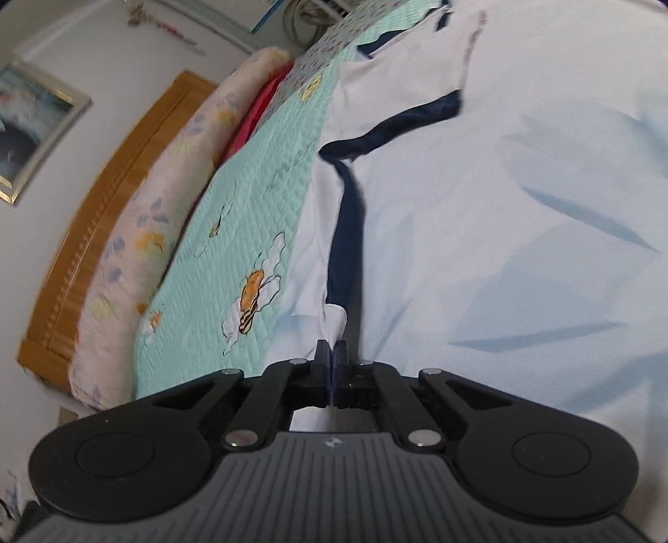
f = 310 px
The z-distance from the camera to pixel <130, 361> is 69.9 cm.
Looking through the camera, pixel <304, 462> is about 5.4 cm away.
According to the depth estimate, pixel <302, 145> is 46.5 cm from the camera.
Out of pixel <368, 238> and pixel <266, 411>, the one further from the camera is pixel <368, 238>.
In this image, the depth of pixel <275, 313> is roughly 29.1 cm.
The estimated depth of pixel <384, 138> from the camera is 26.0 cm.
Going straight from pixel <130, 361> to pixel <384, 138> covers 83.6 cm.
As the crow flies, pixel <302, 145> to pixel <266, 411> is 46.3 cm.
